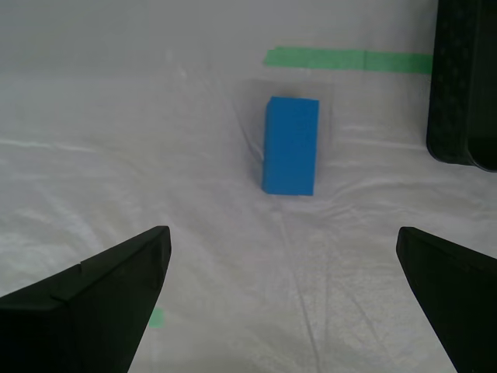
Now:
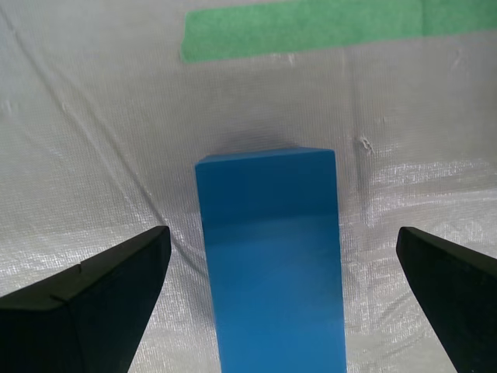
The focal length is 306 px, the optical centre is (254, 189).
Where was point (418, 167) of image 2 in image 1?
[357, 126]
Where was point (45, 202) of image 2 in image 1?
[197, 113]
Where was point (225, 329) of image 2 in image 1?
[271, 160]
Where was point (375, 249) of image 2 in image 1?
[334, 160]
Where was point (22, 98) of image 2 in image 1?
[199, 69]
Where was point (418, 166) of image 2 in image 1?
[357, 125]
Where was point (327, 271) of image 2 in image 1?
[311, 144]
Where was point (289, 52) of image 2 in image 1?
[307, 68]
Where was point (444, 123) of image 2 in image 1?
[370, 108]
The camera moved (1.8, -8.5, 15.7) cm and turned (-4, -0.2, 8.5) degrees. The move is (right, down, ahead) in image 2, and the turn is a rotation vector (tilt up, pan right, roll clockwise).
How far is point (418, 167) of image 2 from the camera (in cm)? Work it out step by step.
Match in image 1: (357, 126)
Lens distortion: small
With the camera's turn undone = (357, 126) rotated by (4, 0.2, -8.5) degrees = (348, 88)
Parallax in y = 88 - 167 = -79 px
Pixels from centre = 88 - 189 = -101 px
Depth = (focal length * move down - pixels from centre * move ahead) / parallax = (306 * (-8.5) - (-101) * 15.7) / (-79) = (-2601 - (-1585.7)) / (-79) = -1015.3 / (-79) = 12.9 cm
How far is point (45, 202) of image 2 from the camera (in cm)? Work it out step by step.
Match in image 1: (197, 113)
Lens distortion: small
With the camera's turn undone = (197, 113) rotated by (4, 0.2, -8.5) degrees = (185, 99)
Parallax in x = 185 - 45 = 140 px
Pixels from centre = 185 - 254 = -69 px
Depth = (focal length * move right - pixels from centre * move ahead) / parallax = (306 * 1.8 - (-69) * 15.7) / 140 = (550.8 - (-1083.3)) / 140 = 1634.1 / 140 = 11.7 cm
